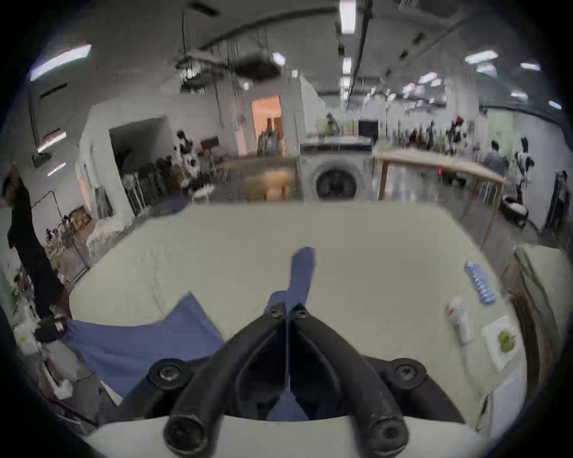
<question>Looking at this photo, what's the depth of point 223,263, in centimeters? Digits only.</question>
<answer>60.0</answer>
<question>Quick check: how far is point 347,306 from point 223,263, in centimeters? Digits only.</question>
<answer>44.8</answer>
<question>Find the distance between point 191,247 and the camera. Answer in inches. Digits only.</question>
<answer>27.9</answer>
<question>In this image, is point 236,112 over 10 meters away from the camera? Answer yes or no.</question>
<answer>no</answer>
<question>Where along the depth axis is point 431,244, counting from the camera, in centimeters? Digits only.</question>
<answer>51.1</answer>
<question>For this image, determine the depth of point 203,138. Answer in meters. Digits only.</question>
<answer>4.892</answer>
